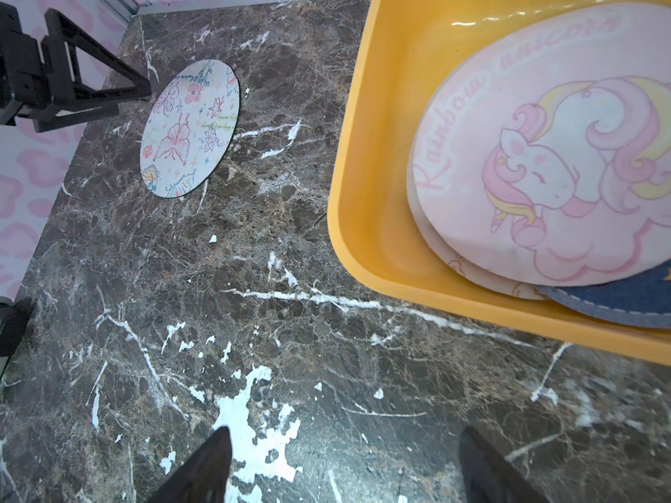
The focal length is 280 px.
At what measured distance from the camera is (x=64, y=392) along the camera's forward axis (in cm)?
37.0

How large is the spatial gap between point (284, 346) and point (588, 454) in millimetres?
222

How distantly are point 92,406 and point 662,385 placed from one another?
1.723ft

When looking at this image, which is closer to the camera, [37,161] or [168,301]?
[168,301]

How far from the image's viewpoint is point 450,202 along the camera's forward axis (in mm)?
206

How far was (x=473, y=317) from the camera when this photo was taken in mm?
141

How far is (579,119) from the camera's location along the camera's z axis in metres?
0.177

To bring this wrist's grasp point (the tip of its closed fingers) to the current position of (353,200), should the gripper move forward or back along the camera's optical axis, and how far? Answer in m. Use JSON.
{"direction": "forward", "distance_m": 0.102}

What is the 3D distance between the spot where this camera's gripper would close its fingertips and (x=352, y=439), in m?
0.154

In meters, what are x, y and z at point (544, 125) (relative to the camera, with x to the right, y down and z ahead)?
(0.140, -0.079, 0.186)

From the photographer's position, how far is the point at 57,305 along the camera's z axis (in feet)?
1.356

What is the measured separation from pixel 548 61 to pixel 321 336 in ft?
0.842

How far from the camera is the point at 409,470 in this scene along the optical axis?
202mm

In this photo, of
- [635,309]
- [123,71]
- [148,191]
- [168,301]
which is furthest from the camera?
[148,191]

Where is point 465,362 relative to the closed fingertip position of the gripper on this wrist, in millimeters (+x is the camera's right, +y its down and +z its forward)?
(87, 24, 106)

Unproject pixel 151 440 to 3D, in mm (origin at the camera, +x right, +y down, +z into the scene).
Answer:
(-193, 185, 300)

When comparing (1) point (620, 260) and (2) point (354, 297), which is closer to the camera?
(1) point (620, 260)

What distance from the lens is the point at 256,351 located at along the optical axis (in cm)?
27.0

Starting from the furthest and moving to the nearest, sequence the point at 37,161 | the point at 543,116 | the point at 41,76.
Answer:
the point at 37,161 > the point at 41,76 > the point at 543,116

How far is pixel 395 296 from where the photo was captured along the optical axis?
0.157 metres

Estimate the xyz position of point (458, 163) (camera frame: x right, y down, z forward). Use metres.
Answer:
(0.092, -0.061, 0.208)

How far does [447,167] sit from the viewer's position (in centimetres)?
21.2

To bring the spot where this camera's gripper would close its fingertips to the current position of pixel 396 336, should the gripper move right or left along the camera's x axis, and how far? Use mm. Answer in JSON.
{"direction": "right", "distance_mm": 41}

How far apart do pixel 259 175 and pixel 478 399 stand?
278 millimetres

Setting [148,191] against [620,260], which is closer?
[620,260]

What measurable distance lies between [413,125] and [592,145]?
122mm

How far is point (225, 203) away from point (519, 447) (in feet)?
1.079
